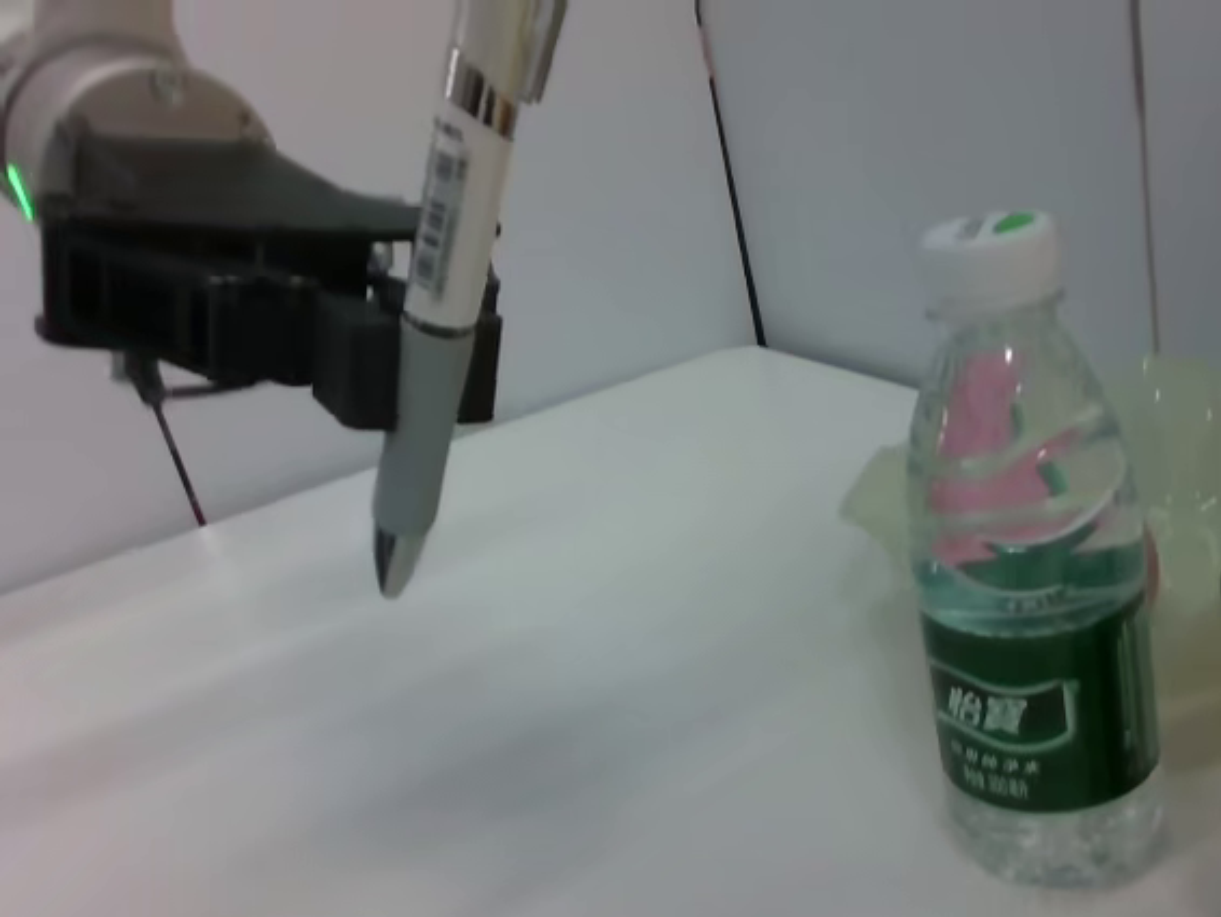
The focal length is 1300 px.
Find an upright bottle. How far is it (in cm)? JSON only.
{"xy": [1034, 585], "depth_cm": 32.4}
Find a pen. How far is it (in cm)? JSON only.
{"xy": [443, 259], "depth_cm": 30.4}
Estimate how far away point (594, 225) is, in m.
0.877
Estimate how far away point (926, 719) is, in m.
0.455
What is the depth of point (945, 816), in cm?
40.4
